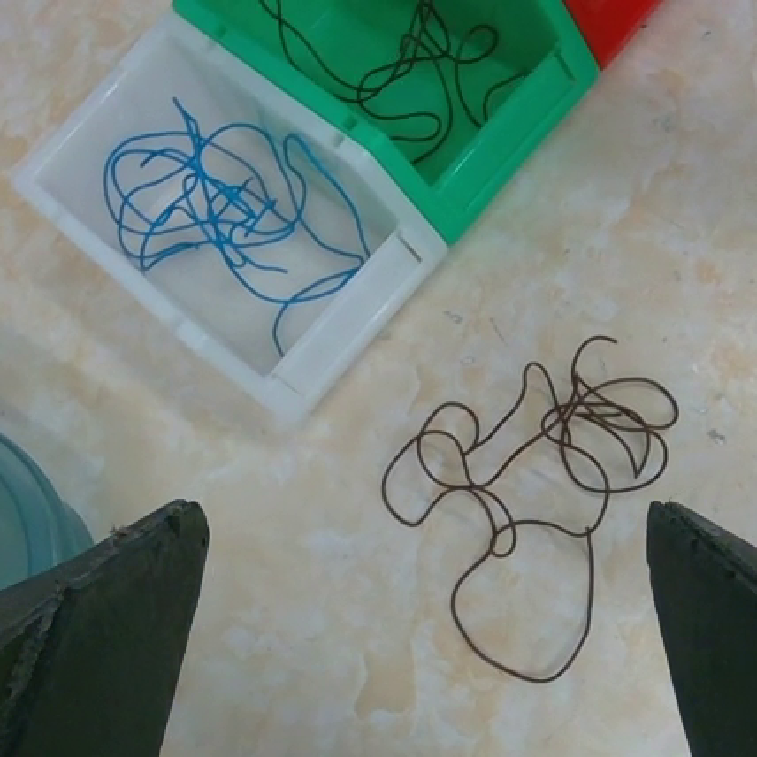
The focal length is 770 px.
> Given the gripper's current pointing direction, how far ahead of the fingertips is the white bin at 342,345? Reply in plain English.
Roughly 19.1 centimetres.
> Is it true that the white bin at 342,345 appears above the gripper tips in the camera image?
Yes.
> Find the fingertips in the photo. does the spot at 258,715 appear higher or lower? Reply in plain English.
The spot at 258,715 is lower in the photo.
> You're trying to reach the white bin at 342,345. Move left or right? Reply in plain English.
Left, no doubt.
